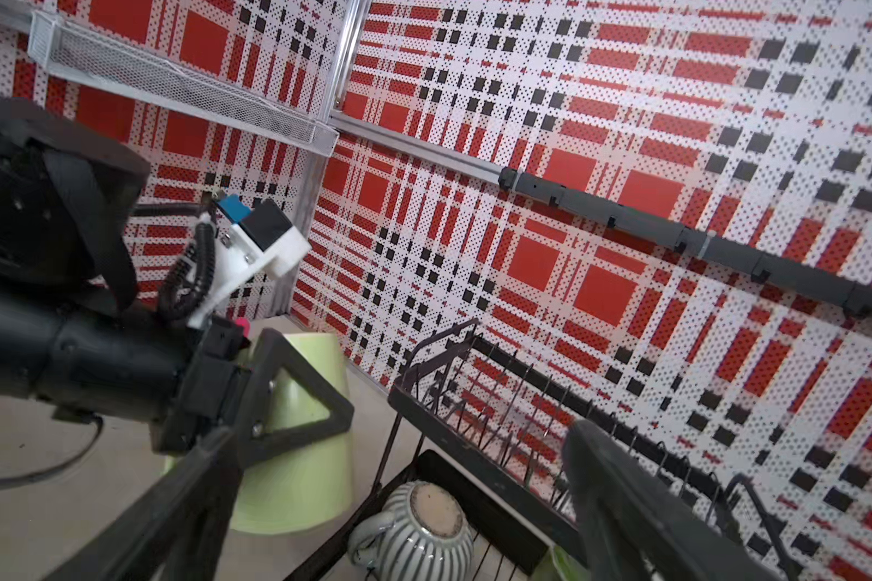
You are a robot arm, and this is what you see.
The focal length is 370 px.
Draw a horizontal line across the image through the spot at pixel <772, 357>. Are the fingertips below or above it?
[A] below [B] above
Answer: A
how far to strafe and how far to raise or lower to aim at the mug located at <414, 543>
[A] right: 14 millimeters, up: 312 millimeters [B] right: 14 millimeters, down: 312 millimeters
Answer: B
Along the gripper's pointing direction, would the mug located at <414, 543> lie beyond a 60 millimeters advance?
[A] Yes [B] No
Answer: A
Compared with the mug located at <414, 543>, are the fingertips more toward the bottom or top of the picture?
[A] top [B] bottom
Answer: A
